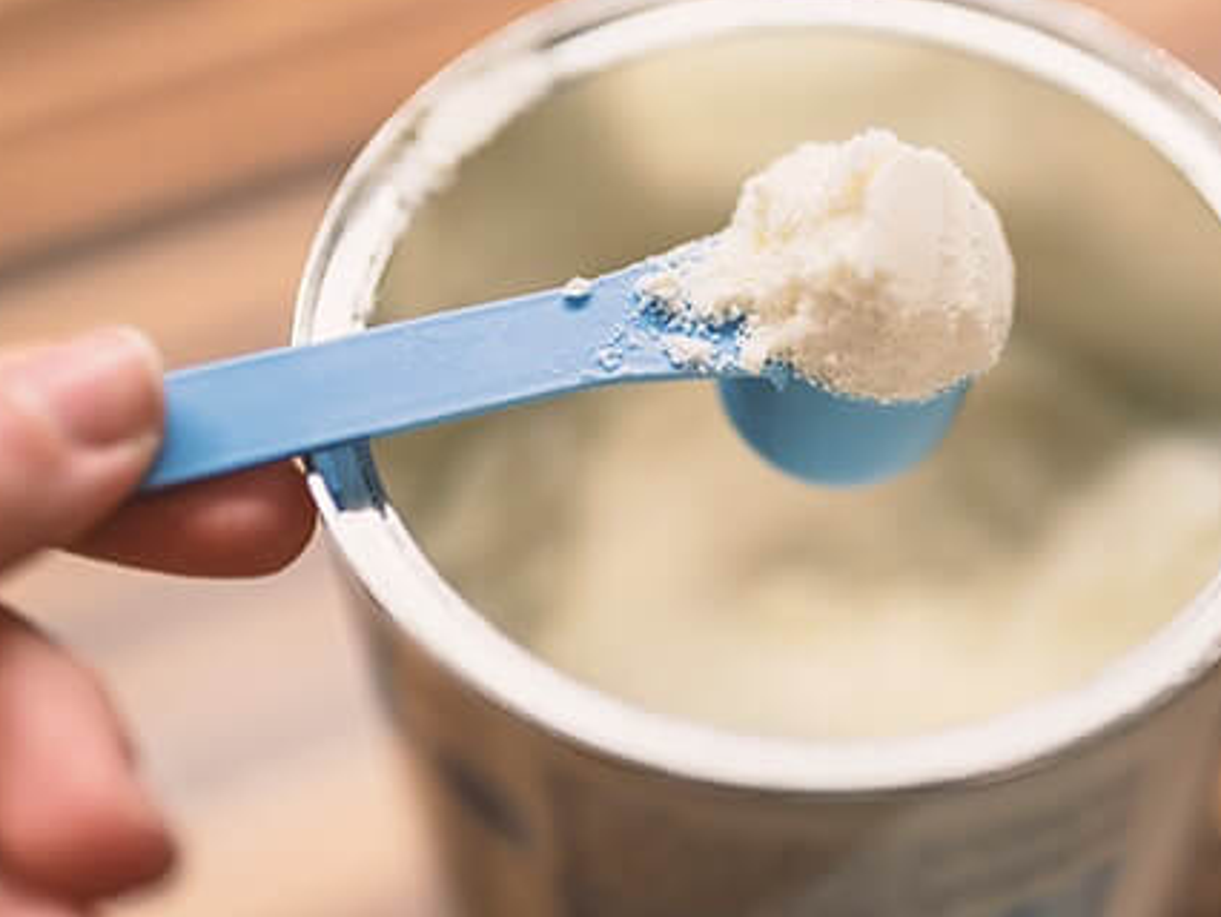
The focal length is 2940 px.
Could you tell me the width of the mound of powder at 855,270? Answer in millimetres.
30 mm
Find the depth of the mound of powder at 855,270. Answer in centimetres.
33.5 cm
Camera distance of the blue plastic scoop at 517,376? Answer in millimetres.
343 mm
